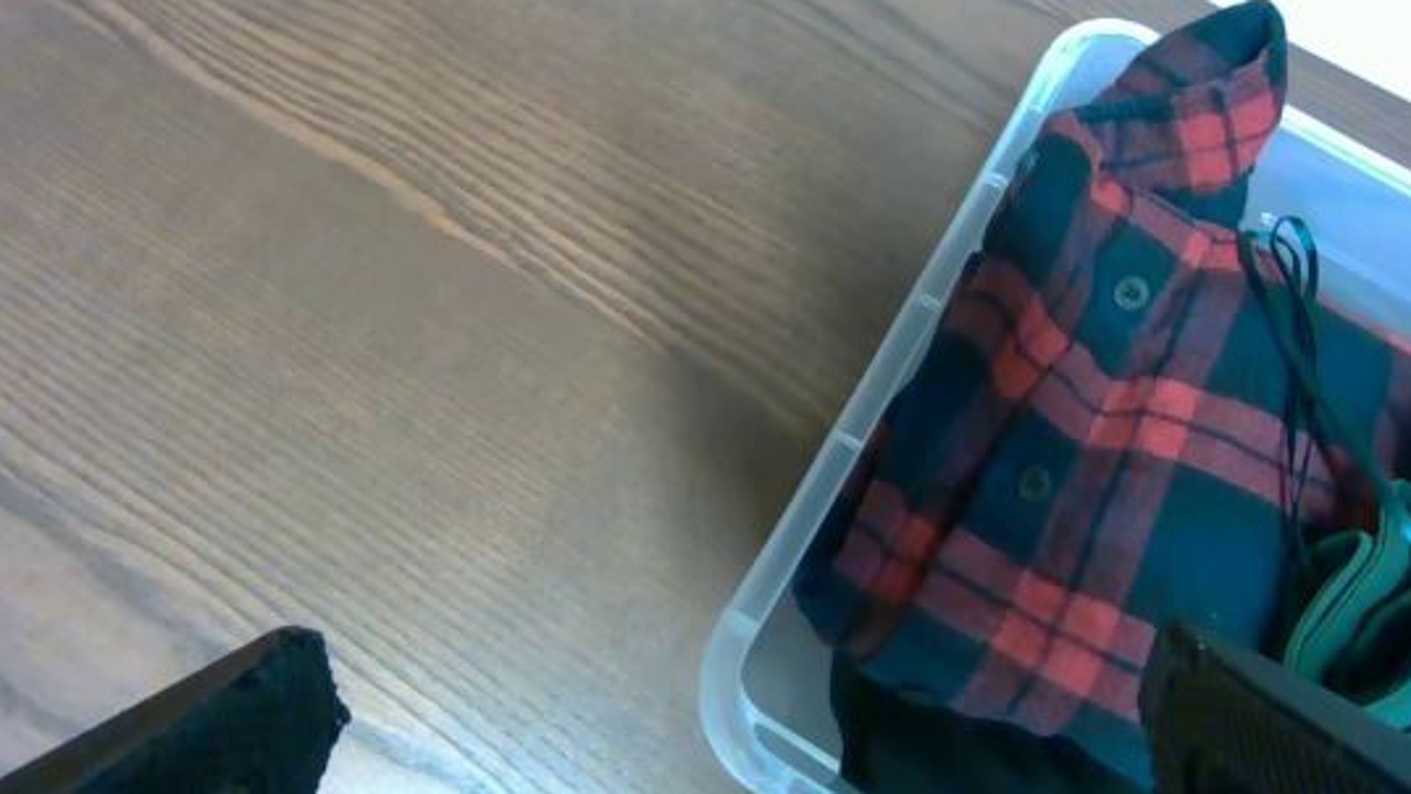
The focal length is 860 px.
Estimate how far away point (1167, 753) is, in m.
0.083
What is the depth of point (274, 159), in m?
0.395
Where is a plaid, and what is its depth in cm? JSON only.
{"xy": [1054, 513], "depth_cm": 24.8}
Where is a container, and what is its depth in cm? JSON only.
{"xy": [1399, 230], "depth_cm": 29.2}
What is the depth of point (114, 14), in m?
0.414
